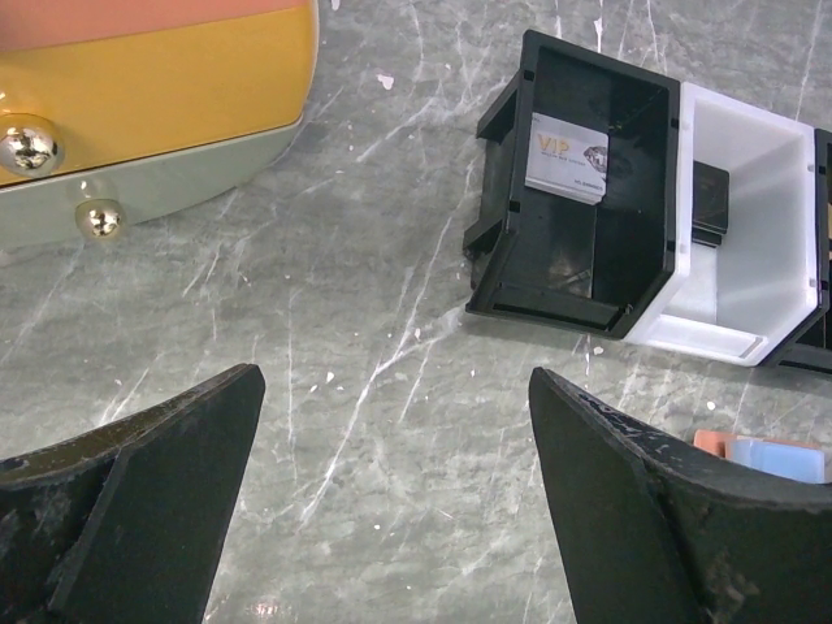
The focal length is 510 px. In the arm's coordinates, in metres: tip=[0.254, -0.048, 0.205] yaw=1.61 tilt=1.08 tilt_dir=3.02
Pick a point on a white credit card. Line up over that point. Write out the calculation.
White credit card: at (567, 152)
Going straight down, the gripper lands at: (336, 396)
Gap right in the picture ~ 0.172 m
Gap up in the picture ~ 0.189 m
Picture right, in the arm's axes = (cos(yaw), sin(yaw)) = (cos(1.61), sin(1.61)) = (-0.039, 0.999)
Picture up, in the arm's axes = (-sin(yaw), cos(yaw)) = (-0.999, -0.039)
Move = gap right * picture right + gap up * picture up = 0.172 * (-0.039, 0.999) + 0.189 * (-0.999, -0.039) = (-0.196, 0.164) m
Target = tip + move = (0.254, -0.048) + (-0.196, 0.164) = (0.058, 0.116) m
Distance to move = sqrt((-0.196)**2 + 0.164**2) = 0.256 m
Lined up already (within 0.02 m)? 0.256 >= 0.02, so no
